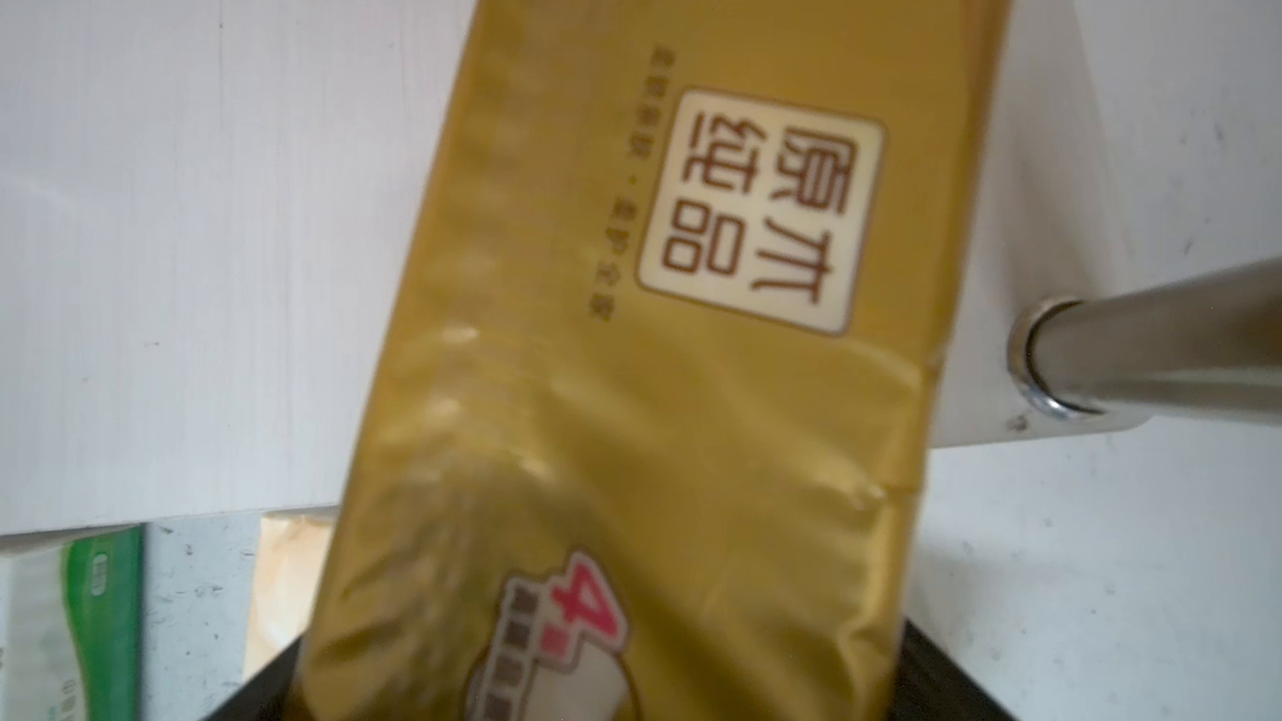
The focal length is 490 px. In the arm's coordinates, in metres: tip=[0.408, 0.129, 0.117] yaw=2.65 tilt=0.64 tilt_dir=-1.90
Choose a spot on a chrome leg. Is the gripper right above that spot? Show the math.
Chrome leg: pixel (1156, 358)
Spot straight below the gripper: (616, 557)
Offset right in the image ≈ 0.113 m
Offset up in the image ≈ 0.047 m
Image right, in the arm's axes = (cos(yaw), sin(yaw)) = (cos(2.65), sin(2.65)) = (-0.882, 0.472)
Image up, in the arm's axes = (-sin(yaw), cos(yaw)) = (-0.472, -0.882)
Move = offset right * image right + offset up * image up = 0.113 * (-0.882, 0.472) + 0.047 * (-0.472, -0.882) = (-0.122, 0.012) m
New position = tip + move = (0.408, 0.129) + (-0.122, 0.012) = (0.286, 0.141) m
Distance to move = sqrt((-0.122)^2 + 0.012^2) = 0.123 m
Lined up (within 0.02 m)? 0.123 >= 0.02, so no
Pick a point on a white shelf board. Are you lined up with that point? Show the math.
White shelf board: pixel (157, 253)
Spot straight below the gripper: (616, 557)
Offset right in the image ≈ -0.161 m
Offset up in the image ≈ 0.089 m
Image right, in the arm's axes = (cos(yaw), sin(yaw)) = (cos(2.65), sin(2.65)) = (-0.882, 0.472)
Image up, in the arm's axes = (-sin(yaw), cos(yaw)) = (-0.472, -0.882)
Move = offset right * image right + offset up * image up = -0.161 * (-0.882, 0.472) + 0.089 * (-0.472, -0.882) = (0.100, -0.154) m
New position = tip + move = (0.408, 0.129) + (0.100, -0.154) = (0.508, -0.025) m
Distance to move = sqrt(0.100^2 + (-0.154)^2) = 0.184 m
Lined up (within 0.02 m)? 0.184 >= 0.02, so no
